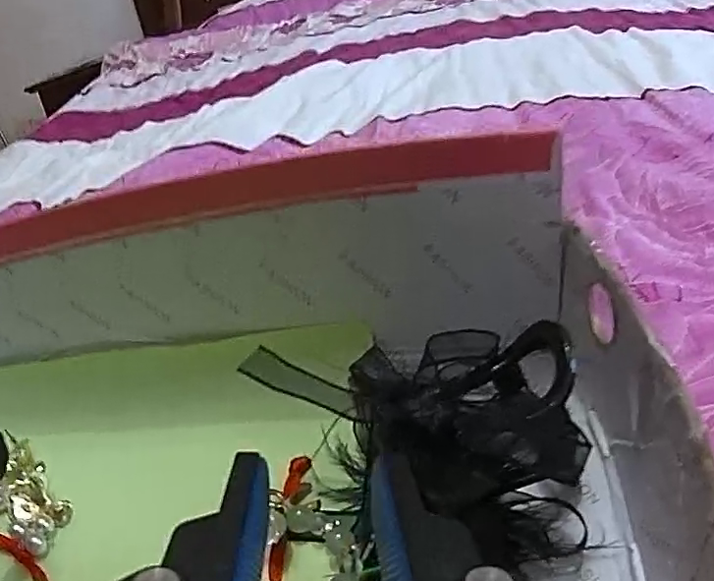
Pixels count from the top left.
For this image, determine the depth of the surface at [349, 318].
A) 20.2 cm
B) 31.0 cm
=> A) 20.2 cm
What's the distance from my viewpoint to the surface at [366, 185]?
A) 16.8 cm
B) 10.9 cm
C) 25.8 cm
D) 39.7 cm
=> A) 16.8 cm
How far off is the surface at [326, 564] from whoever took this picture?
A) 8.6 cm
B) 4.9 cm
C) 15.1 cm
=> C) 15.1 cm
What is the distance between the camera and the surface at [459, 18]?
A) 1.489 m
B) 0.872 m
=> B) 0.872 m
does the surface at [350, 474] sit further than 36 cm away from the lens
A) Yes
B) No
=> B) No
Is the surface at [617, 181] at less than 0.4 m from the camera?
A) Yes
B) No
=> A) Yes
